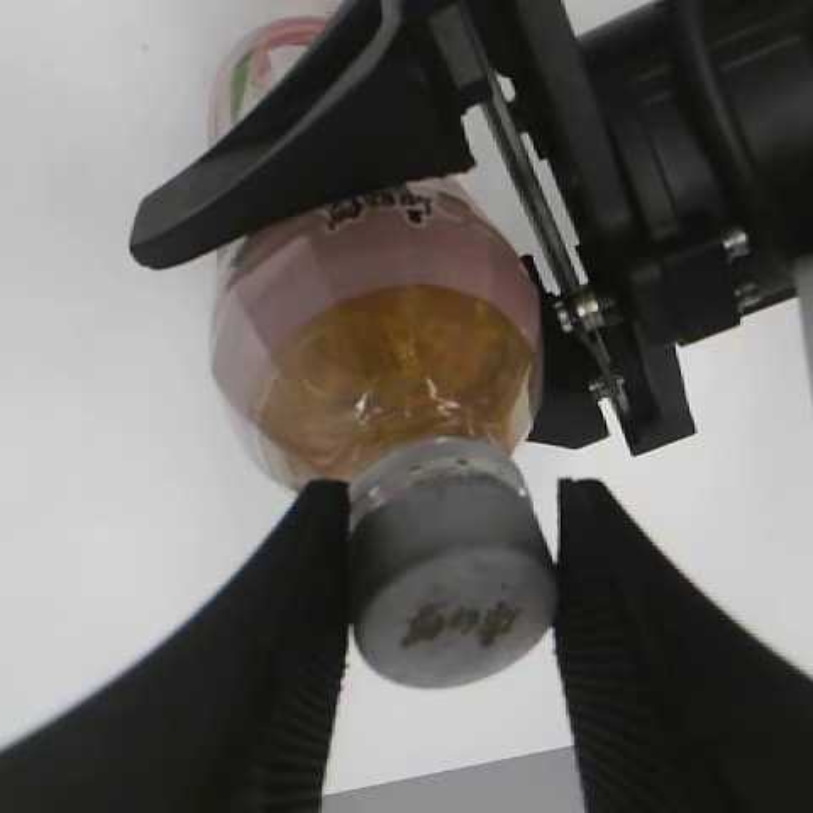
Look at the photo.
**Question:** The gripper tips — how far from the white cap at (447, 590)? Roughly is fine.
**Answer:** 1 centimeter

